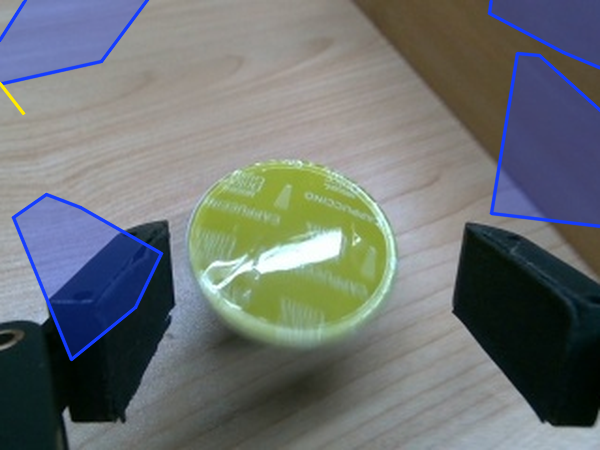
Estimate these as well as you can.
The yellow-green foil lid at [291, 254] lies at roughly 4 inches from the camera.
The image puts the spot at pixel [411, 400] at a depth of 5 inches.
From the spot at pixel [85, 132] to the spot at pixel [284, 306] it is 4 inches.
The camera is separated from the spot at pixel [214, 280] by 4 inches.
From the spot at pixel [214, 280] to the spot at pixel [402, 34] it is 7 inches.
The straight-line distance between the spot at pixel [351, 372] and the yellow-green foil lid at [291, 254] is 2 inches.
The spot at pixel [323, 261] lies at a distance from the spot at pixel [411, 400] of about 2 inches.
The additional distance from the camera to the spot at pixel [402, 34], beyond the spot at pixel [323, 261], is 4 inches.
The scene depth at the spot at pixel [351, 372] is 5 inches.
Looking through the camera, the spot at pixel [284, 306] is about 4 inches away.
